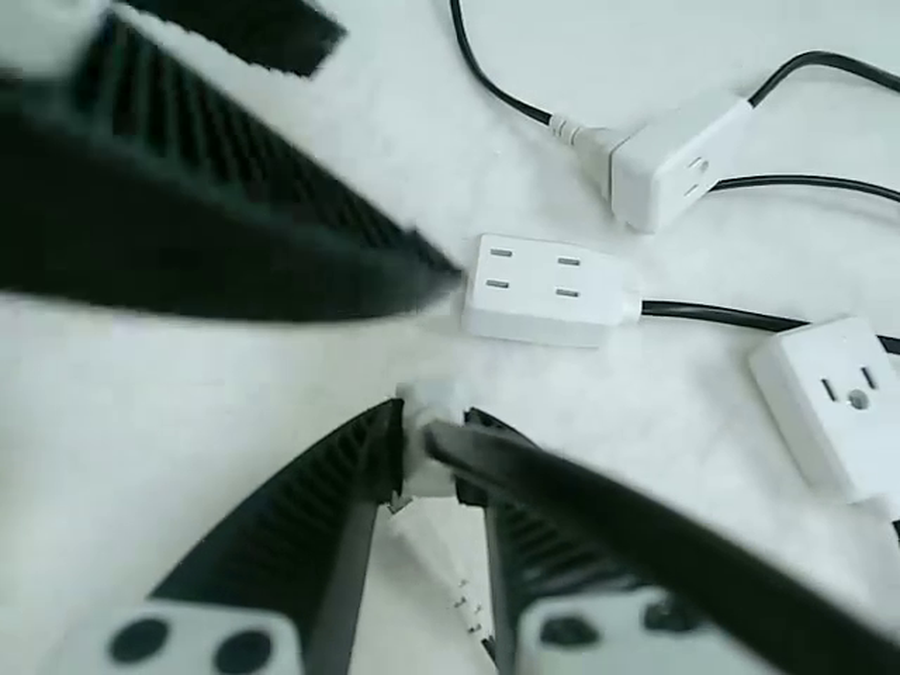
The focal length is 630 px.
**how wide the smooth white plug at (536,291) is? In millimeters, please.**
I'd say 34 millimeters.

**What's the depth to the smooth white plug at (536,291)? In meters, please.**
0.206 meters from the camera.

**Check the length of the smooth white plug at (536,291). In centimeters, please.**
Roughly 5.7 centimeters.

